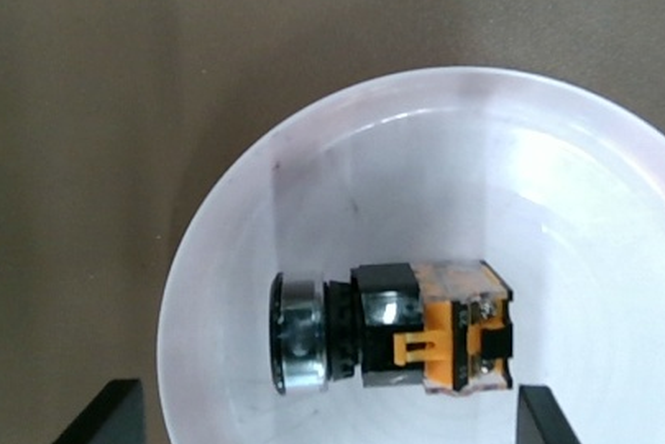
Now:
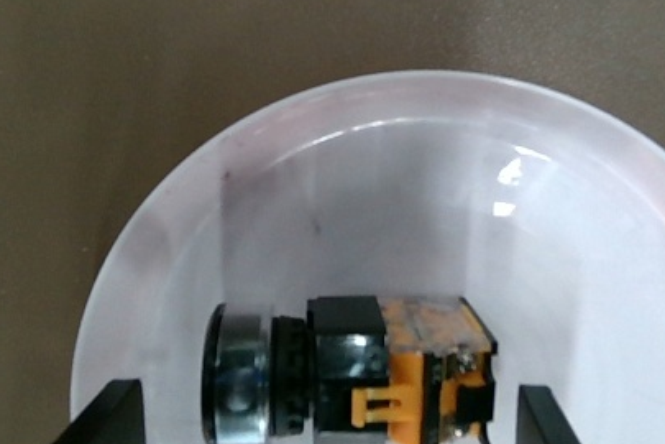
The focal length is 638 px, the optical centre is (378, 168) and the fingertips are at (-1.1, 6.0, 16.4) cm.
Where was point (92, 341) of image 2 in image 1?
[173, 312]
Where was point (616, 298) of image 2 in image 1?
[616, 254]
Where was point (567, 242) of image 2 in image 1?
[571, 208]
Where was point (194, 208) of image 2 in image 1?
[251, 195]
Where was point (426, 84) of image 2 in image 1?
[442, 79]
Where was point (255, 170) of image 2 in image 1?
[301, 160]
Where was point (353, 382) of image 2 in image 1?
[394, 328]
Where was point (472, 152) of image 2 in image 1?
[484, 135]
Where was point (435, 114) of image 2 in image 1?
[452, 104]
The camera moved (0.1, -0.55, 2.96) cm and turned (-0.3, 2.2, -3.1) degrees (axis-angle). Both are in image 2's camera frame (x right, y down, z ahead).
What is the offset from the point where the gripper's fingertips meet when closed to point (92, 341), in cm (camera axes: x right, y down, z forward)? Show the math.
Match in image 1: (173, 312)
Lens distortion: small
Corrected for the turn = (173, 312) rotated by (0.3, -2.2, 3.1) degrees = (138, 298)
Shift in x = 138 - 92 = 46 px
Pixels from centre = 138 - 378 = -240 px
Depth = (focal length · move right - pixels from centre · move ahead) / shift = (638 · 0.1 - (-240) · 2.96) / 46 = (63.8 - (-710.4)) / 46 = 774.2 / 46 = 16.8 cm
Right of the camera = (x - centre x) · depth / focal length = (92 - 378) · 16.8 / 638 = -7.5 cm
Down from the camera = (y - centre y) · depth / focal length = (341 - 168) · 16.8 / 638 = 4.6 cm
From the fingertips = (right, down, depth) - fingertips = (-7.5, 4.6, 16.8) - (-1.1, 6.0, 16.4) = (-6.4, -1.4, 0.4) cm
Between the fingers? no
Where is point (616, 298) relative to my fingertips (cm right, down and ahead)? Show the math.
Match in image 1: (616, 254)
Lens distortion: small
Corrected for the turn = (616, 254) rotated by (0.3, -2.2, 3.1) degrees = (584, 261)
Shift in y = 261 - 298 = -37 px
Pixels from centre = 261 - 168 = 93 px
Depth = (focal length · move down - pixels from centre · move ahead) / shift = (638 · (-0.55) - 93 · 2.96) / (-37) = (-350.9 - 275.28) / (-37) = -626.18 / (-37) = 16.9 cm
Right of the camera = (x - centre x) · depth / focal length = (616 - 378) · 16.9 / 638 = 6.3 cm
Down from the camera = (y - centre y) · depth / focal length = (298 - 168) · 16.9 / 638 = 3.4 cm
From the fingertips = (right, down, depth) - fingertips = (6.3, 3.4, 16.9) - (-1.1, 6.0, 16.4) = (7.4, -2.6, 0.5) cm
Between the fingers? no
